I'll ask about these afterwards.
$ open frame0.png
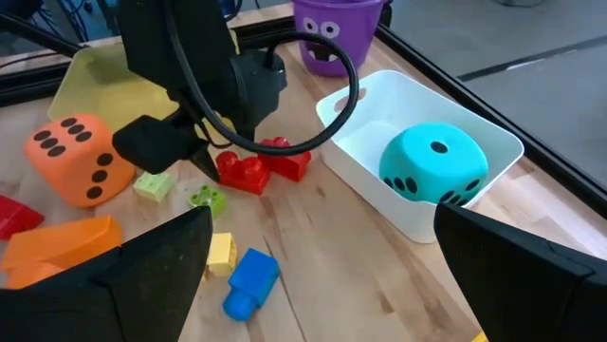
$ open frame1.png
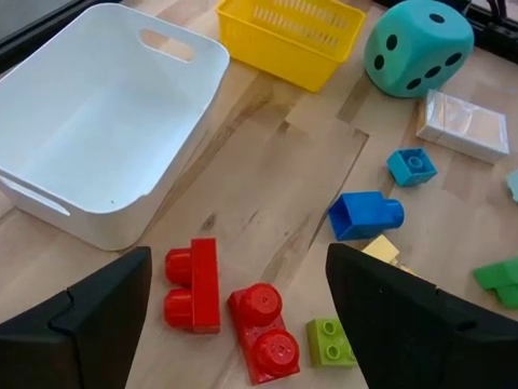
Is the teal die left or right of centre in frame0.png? right
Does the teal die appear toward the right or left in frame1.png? right
